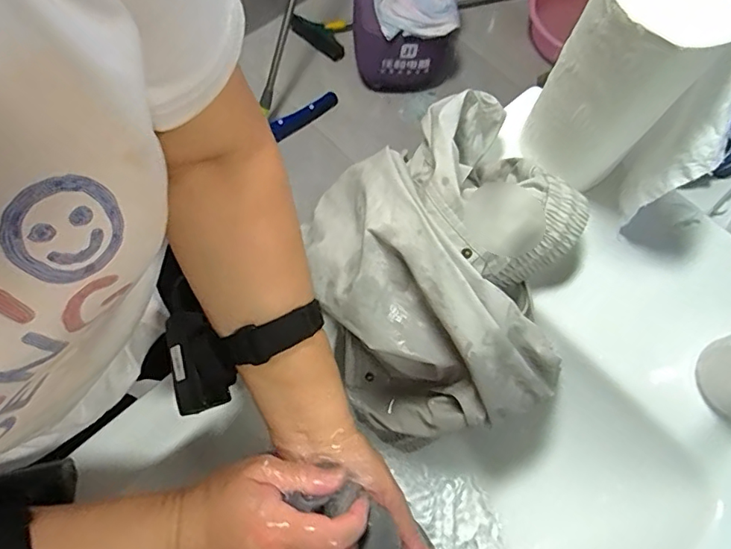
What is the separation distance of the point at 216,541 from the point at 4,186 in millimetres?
251

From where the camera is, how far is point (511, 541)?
19.32 inches

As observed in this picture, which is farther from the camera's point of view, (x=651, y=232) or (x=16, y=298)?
(x=651, y=232)

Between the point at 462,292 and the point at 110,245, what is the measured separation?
10.00 inches

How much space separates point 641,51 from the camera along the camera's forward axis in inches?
14.18

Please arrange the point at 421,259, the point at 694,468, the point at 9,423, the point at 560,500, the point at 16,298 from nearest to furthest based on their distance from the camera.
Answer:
the point at 16,298 < the point at 9,423 < the point at 421,259 < the point at 694,468 < the point at 560,500

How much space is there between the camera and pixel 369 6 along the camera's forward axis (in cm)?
146.3

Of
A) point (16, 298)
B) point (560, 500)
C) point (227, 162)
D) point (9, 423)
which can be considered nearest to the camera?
point (16, 298)

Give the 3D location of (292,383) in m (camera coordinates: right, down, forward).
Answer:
(-0.050, 0.075, 0.352)

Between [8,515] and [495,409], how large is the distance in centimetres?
33.8

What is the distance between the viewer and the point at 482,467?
20.44 inches

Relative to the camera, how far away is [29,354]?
206mm

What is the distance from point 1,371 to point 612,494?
1.588ft

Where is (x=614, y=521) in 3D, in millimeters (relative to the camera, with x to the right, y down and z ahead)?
(225, 223, 462)

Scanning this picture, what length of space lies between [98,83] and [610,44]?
352 millimetres

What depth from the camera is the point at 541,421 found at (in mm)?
507

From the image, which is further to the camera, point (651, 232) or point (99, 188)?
point (651, 232)

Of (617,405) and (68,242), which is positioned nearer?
(68,242)

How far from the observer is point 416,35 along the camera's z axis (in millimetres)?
1433

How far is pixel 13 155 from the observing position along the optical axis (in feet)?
0.537

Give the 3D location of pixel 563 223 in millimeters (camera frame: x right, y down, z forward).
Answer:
(167, -43, 432)

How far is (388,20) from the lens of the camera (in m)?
1.402

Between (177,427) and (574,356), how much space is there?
0.359 m
